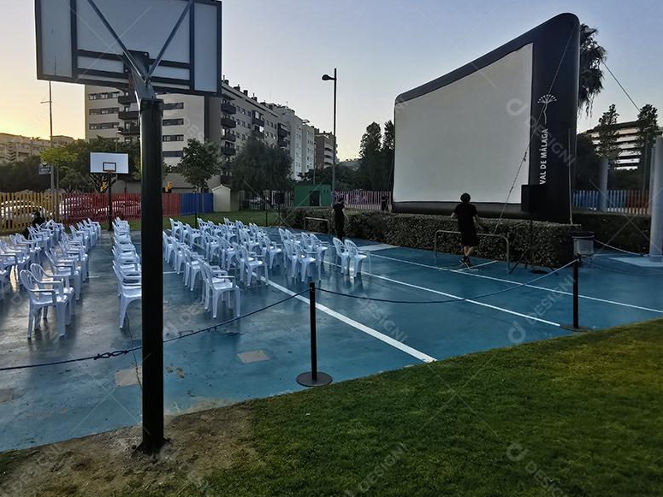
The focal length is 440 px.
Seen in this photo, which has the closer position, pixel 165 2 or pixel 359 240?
pixel 165 2

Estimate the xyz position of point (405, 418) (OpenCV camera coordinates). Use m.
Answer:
(0.57, 1.35, 3.74)

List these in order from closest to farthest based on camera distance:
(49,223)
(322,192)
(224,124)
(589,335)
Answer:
(589,335)
(49,223)
(322,192)
(224,124)

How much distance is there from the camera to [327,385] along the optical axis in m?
4.43

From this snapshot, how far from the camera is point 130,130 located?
57989 mm

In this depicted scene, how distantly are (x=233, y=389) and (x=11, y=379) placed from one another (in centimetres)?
237

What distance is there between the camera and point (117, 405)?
3931 mm

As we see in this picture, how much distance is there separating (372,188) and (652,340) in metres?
44.8

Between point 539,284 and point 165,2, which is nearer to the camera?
point 165,2

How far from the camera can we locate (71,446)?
3.17m

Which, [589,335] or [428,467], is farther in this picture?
[589,335]

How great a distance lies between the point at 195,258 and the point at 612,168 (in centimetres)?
3383

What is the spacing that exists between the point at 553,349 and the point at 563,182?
314 inches

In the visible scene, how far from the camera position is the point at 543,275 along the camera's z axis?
9572mm

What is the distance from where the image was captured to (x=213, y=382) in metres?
4.53

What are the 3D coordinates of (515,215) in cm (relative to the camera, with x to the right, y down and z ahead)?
(502, -95, 1289)

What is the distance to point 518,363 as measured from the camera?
5.01 m

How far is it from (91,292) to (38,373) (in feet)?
13.5

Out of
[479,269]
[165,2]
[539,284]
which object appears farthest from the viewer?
[479,269]

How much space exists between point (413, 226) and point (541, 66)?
5783mm

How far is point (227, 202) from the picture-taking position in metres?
43.1

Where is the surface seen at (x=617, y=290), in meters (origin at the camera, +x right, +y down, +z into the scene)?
(5.30, 0.75, 9.05)

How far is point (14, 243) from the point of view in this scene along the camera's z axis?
33.2 ft
